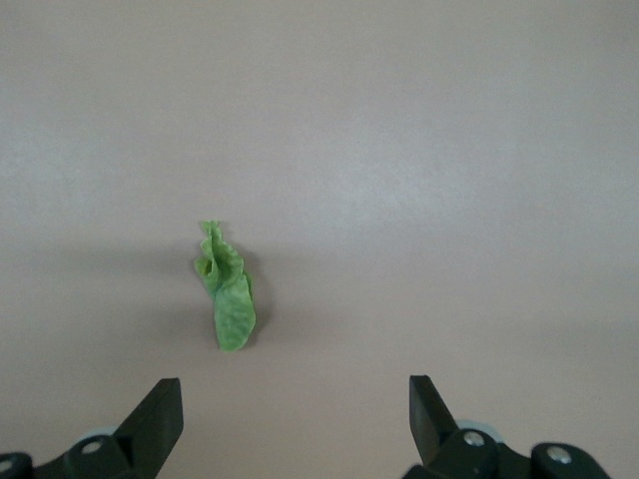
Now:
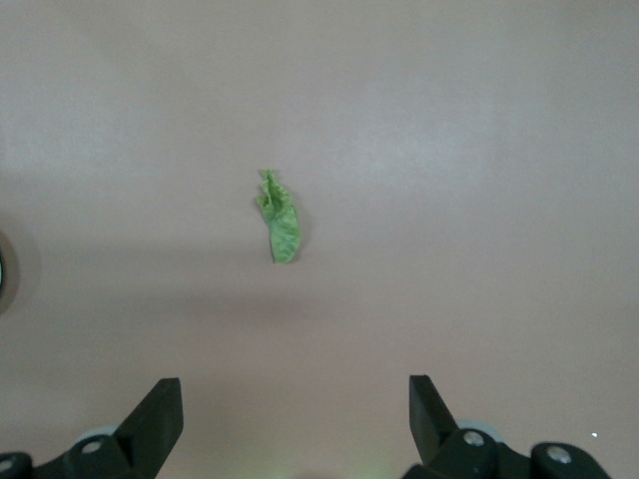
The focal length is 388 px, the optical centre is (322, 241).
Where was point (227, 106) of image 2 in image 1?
[157, 132]
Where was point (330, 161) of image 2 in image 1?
[300, 211]
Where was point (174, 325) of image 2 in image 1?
[73, 436]
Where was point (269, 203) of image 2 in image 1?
[212, 269]
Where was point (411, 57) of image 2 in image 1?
[411, 77]
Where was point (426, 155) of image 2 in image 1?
[429, 207]
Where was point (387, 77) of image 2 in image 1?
[379, 102]
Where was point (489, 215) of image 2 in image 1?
[510, 287]
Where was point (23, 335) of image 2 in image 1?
out of view
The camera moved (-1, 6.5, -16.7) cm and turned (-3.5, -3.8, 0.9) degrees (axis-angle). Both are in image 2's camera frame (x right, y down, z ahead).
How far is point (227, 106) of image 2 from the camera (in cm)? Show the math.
Same point in image 1: (157, 132)
Lens distortion: small
With the camera's turn undone = (157, 132) rotated by (3.5, 3.8, -0.9) degrees = (182, 112)
Disparity in x = 182 − 227 = -45 px
Pixels from centre = 182 − 322 = -140 px
Depth = (focal length × move right − pixels from centre × move ahead) / disparity = (388 × (-1) − (-140) × (-16.7)) / (-45) = (-388 − 2338) / (-45) = -2726 / (-45) = 60.6 cm
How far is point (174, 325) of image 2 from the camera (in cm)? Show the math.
Same point in image 1: (73, 436)
Lens distortion: small
With the camera's turn undone = (73, 436) rotated by (3.5, 3.8, -0.9) degrees = (117, 404)
Disparity in y = 404 − 325 = 79 px
Pixels from centre = 404 − 241 = 163 px
Depth = (focal length × move down − pixels from centre × move ahead) / disparity = (388 × 6.5 − 163 × (-16.7)) / 79 = (2522 − (-2722.1)) / 79 = 5244.1 / 79 = 66.4 cm
